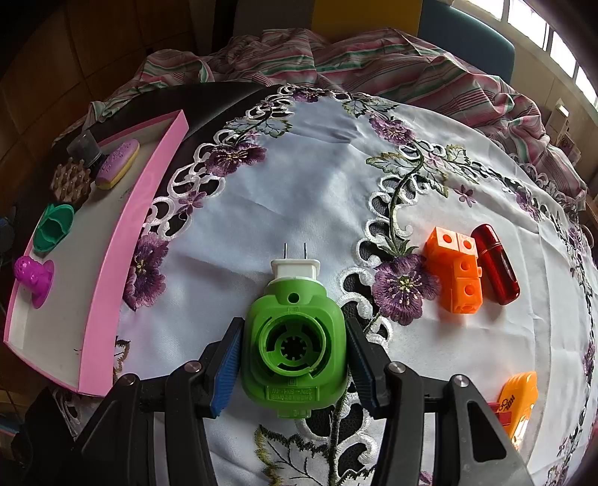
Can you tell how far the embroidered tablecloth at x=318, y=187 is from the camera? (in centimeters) 18.1 cm
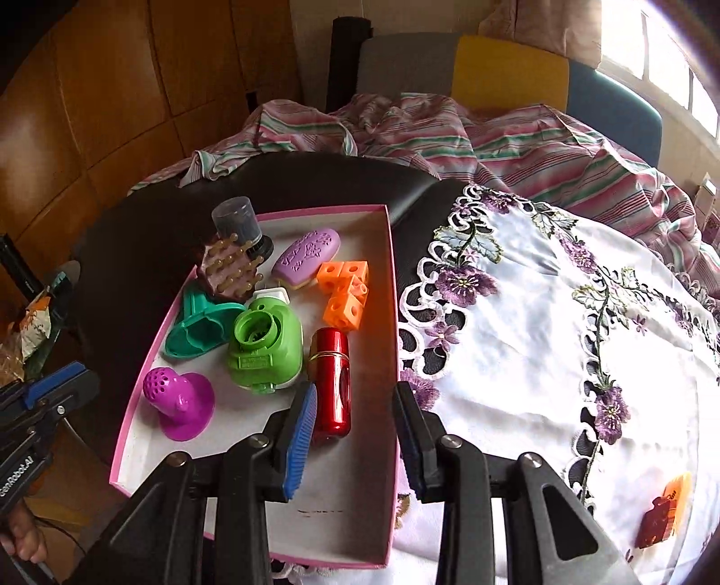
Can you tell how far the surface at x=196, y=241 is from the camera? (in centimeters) 32.8 cm
